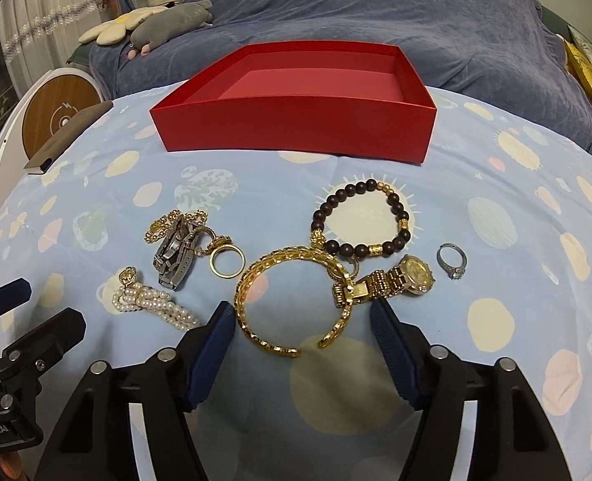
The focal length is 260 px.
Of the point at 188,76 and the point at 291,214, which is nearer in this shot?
the point at 291,214

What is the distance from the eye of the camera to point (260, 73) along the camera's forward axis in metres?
0.338

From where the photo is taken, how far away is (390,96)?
10.09 inches

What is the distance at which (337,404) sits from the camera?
0.095m

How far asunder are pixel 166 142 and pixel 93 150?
0.587ft

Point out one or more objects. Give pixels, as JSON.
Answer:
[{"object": "gold bangle", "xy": [291, 298]}]

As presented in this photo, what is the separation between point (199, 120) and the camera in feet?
0.619

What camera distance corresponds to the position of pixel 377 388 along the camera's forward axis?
9.7 centimetres

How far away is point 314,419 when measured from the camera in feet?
0.302

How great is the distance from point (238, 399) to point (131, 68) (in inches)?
49.58

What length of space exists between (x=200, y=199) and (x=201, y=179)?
0.080 feet

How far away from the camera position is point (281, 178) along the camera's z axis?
183 mm

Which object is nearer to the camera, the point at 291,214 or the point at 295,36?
the point at 291,214

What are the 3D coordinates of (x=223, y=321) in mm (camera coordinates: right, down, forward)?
(-31, 35, 102)

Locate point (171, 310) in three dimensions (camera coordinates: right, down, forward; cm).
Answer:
(-6.6, 3.8, 12.2)

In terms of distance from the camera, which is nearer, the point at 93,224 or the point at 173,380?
the point at 173,380

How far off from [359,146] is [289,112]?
0.192ft

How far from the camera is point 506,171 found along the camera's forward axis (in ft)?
0.577
